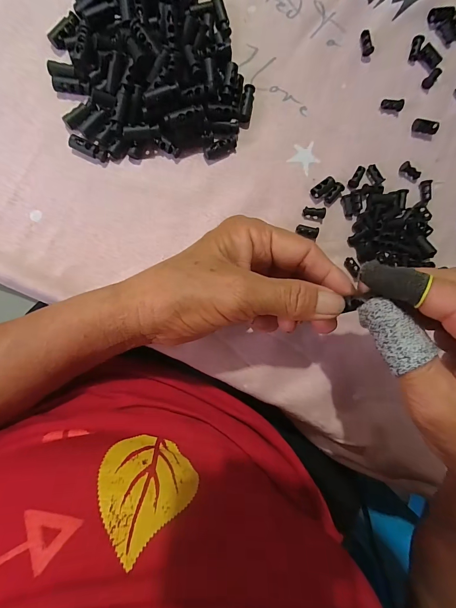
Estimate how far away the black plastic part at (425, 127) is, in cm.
24.4
